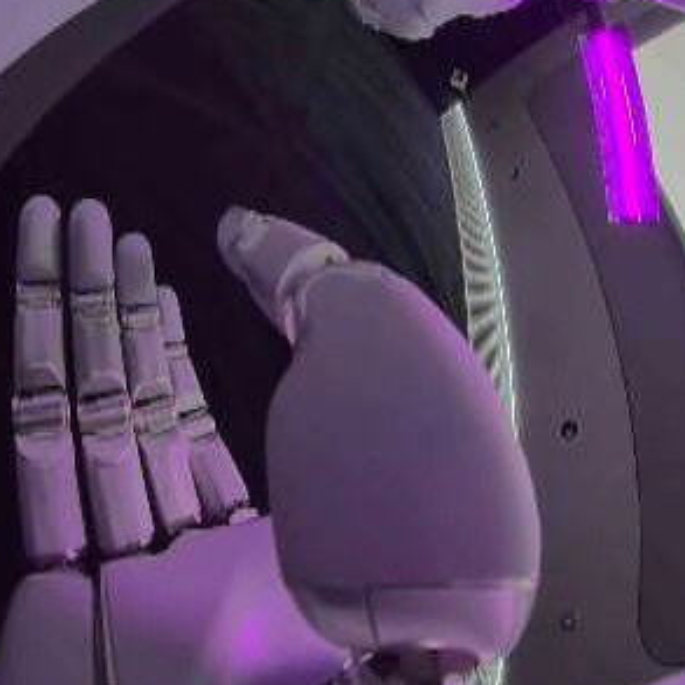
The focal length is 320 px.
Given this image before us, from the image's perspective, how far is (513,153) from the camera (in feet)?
6.037

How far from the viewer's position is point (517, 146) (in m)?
1.830

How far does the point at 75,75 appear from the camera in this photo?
0.613 ft

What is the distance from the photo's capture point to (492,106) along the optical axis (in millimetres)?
2124

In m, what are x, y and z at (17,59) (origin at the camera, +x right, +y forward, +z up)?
(-0.201, 0.097, 0.158)

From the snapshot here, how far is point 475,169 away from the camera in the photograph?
2037 mm

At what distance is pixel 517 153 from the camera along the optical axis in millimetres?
1815

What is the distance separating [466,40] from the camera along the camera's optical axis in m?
2.058

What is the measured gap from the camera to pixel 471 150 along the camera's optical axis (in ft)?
7.035

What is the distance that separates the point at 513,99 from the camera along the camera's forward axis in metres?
1.975
